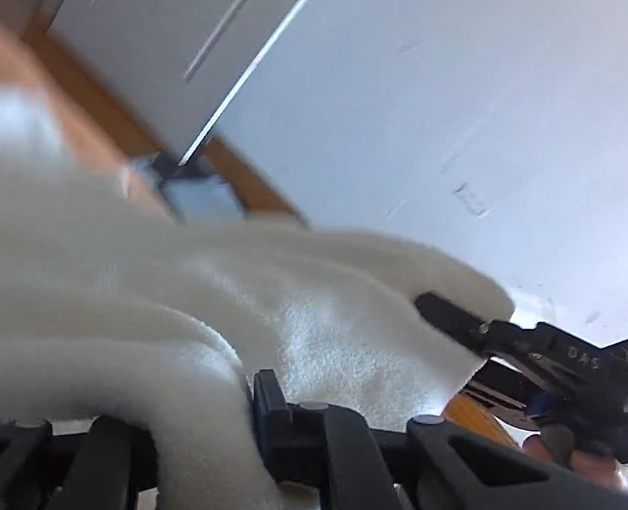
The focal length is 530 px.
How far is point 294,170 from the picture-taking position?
163.3 centimetres

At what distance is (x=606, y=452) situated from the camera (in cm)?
24.9

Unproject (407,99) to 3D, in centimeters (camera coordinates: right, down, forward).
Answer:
(28.0, -44.6, 147.7)

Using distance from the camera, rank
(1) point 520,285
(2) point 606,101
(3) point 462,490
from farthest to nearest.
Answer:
(1) point 520,285
(2) point 606,101
(3) point 462,490

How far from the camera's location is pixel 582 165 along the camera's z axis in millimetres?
1402

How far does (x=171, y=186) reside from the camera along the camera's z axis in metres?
1.51

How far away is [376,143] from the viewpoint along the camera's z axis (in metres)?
1.54

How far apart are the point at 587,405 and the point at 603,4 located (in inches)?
56.69

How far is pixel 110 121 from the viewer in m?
1.54

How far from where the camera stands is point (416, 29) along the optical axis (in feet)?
4.58

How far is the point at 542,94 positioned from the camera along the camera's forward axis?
137.0 centimetres

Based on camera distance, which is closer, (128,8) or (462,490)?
(462,490)

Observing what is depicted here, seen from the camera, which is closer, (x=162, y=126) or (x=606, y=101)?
(x=606, y=101)

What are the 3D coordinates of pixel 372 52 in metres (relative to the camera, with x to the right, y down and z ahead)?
(0.183, -0.580, 1.446)

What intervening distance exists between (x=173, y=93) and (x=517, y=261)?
46.72 inches

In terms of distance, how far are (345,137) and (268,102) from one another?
25.9cm

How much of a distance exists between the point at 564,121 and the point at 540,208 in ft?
0.87

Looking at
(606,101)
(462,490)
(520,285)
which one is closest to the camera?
(462,490)

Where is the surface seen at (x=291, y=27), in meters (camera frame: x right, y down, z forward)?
(-0.048, -0.670, 1.457)

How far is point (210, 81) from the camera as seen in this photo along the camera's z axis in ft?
4.99

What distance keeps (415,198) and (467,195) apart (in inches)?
6.30

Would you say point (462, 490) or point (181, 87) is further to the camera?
point (181, 87)

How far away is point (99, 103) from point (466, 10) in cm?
117.7
